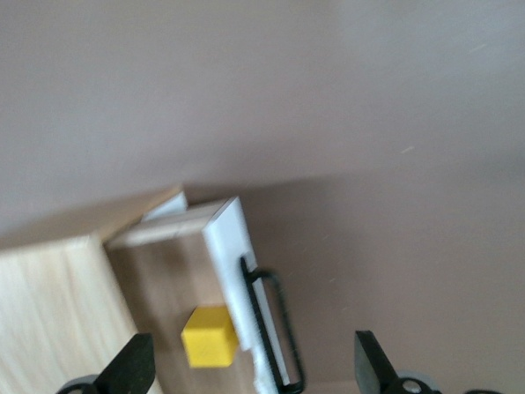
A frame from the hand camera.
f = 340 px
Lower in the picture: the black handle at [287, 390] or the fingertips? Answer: the black handle at [287, 390]
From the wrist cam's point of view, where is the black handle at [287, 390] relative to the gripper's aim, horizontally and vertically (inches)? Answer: 1 inch right / 7 inches down
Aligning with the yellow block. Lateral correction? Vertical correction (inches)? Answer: 3 inches left / 4 inches down
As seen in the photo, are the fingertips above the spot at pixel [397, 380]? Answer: yes
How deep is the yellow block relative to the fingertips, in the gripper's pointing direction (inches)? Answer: 9 inches
